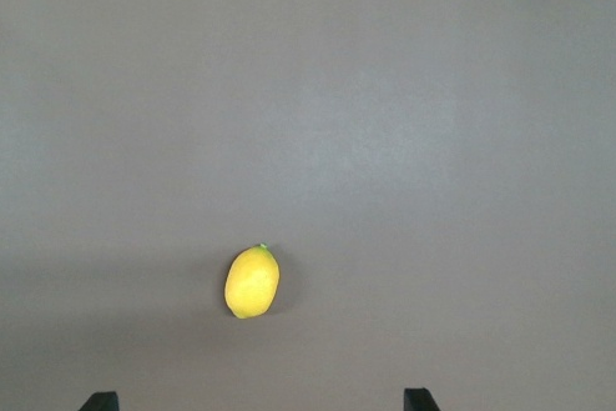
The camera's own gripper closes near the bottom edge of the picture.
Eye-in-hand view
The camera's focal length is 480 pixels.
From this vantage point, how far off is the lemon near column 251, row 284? That's 55.8 centimeters.
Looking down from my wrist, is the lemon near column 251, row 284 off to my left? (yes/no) Yes
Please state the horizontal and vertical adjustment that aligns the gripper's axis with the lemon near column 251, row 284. You'd move 3.6 centimeters left and 5.9 centimeters down.
